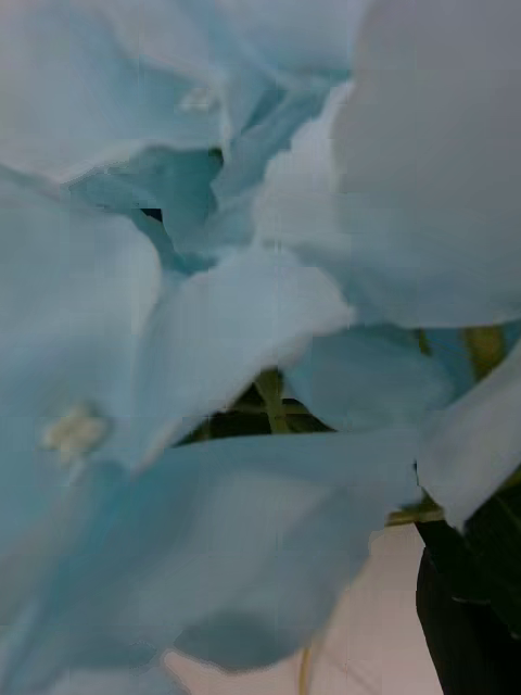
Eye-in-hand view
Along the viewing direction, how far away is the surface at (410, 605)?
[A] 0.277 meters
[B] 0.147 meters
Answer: [B] 0.147 meters
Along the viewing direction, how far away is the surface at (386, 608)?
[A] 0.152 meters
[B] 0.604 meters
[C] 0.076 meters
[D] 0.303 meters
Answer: [A] 0.152 meters
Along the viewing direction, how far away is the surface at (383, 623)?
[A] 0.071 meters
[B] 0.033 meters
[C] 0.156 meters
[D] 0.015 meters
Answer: [C] 0.156 meters
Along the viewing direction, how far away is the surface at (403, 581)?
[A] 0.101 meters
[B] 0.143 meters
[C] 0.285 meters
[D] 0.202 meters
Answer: [B] 0.143 meters
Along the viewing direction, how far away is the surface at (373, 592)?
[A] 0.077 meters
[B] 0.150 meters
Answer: [B] 0.150 meters
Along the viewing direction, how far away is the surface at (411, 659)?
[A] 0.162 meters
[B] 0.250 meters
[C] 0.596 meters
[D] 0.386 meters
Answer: [A] 0.162 meters
